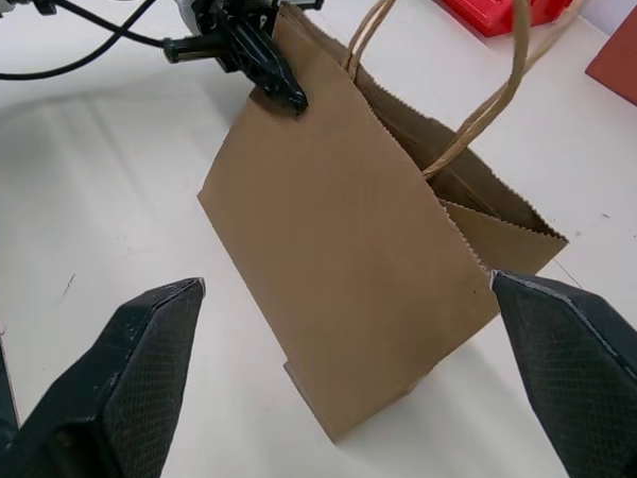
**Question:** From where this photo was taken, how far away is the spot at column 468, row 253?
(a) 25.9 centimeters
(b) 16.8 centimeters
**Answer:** (b) 16.8 centimeters

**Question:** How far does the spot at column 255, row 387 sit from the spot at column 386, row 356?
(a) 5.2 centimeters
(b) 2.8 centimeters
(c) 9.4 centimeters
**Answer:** (c) 9.4 centimeters

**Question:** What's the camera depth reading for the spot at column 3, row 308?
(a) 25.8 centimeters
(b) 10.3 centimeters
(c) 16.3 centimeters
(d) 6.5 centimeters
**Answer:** (a) 25.8 centimeters

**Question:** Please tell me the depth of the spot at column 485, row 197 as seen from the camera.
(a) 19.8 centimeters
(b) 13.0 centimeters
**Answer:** (a) 19.8 centimeters

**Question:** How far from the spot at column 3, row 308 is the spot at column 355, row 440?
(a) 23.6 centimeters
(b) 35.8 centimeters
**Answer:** (a) 23.6 centimeters

